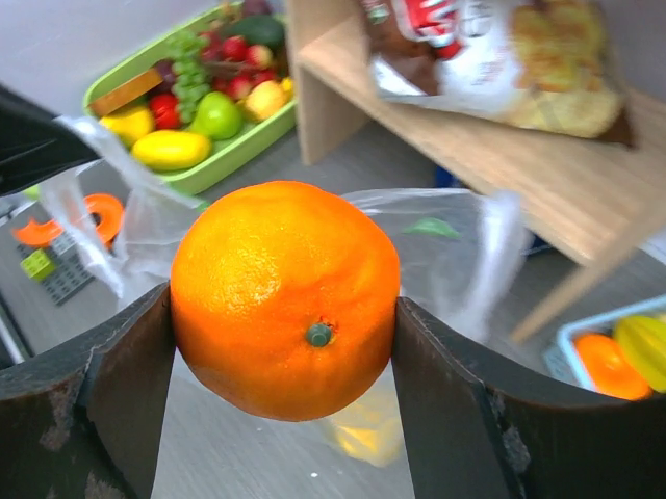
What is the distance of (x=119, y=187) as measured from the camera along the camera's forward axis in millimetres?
694

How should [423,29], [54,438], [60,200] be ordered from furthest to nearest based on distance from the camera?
[423,29]
[60,200]
[54,438]

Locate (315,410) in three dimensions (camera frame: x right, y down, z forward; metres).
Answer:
(-0.005, 0.045, 0.125)

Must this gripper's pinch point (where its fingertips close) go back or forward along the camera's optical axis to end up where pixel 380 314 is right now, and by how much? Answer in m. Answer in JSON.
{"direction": "back", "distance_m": 0.023}

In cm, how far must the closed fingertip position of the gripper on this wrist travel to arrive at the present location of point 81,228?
24.8

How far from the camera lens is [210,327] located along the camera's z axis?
0.116 meters

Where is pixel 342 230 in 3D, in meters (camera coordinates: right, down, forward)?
(0.002, -0.005, 0.123)

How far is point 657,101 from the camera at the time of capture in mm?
466

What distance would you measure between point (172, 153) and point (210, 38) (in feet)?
0.689

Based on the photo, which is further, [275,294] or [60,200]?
[60,200]

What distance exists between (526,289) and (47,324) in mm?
648

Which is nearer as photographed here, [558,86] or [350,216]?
[350,216]

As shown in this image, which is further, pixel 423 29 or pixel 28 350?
pixel 28 350

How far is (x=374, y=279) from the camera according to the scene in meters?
0.124

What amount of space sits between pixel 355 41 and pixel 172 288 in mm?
473

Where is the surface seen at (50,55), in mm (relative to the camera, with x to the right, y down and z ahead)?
(-418, -287, 630)

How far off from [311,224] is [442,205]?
0.298 metres

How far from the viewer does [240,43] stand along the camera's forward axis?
678 millimetres

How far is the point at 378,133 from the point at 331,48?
235 millimetres

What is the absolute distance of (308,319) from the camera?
0.379 ft

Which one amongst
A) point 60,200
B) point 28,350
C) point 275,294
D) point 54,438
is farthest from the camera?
point 28,350

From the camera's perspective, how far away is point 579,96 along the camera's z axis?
400 millimetres

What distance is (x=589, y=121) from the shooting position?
0.415 metres

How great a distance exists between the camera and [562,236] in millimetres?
400

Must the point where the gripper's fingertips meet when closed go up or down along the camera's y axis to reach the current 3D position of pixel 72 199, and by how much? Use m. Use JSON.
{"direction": "up", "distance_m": 0.054}

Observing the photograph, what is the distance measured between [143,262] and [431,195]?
24.9cm

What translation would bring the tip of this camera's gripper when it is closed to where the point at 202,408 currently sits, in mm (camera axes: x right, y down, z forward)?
(-146, 177, 390)
